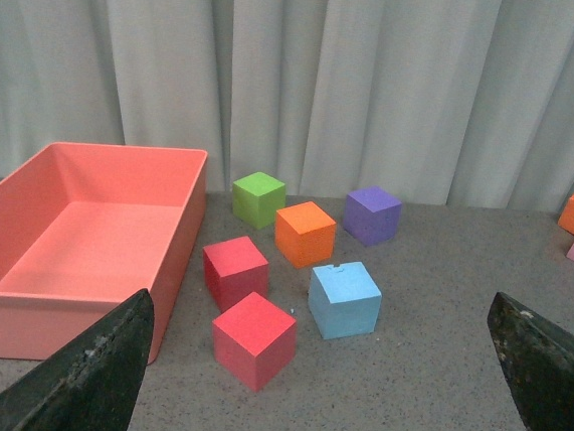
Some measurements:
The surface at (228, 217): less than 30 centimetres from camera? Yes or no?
no

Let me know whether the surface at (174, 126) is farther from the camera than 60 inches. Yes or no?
no

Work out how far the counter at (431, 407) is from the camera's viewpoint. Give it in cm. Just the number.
37.9

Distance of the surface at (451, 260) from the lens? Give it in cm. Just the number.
59.3

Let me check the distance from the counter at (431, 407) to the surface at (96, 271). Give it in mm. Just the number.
427

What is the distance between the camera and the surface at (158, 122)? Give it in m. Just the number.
0.661

